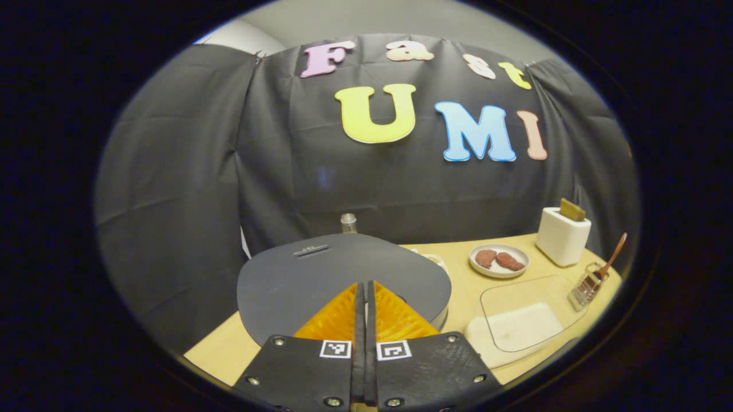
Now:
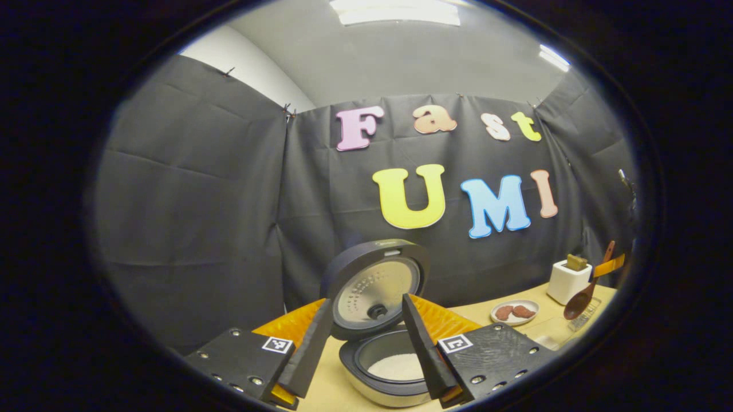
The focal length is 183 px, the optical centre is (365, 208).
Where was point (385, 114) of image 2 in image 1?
[356, 46]
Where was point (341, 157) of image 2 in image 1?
[304, 82]
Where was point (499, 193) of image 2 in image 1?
[480, 120]
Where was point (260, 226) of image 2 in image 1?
[218, 157]
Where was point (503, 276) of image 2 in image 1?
[483, 213]
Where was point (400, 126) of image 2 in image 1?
[371, 55]
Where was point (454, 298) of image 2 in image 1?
[423, 233]
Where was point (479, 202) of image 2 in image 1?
[455, 124]
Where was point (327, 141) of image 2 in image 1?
[292, 71]
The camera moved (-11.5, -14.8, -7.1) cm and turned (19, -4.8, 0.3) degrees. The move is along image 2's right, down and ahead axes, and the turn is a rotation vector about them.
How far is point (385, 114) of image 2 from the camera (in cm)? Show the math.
Match in image 1: (356, 46)
Lens distortion: too large to triangulate
Estimated depth ~ 103.1 cm
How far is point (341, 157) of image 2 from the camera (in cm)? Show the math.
Match in image 1: (304, 82)
Lens distortion: too large to triangulate
Estimated depth ~ 98.3 cm
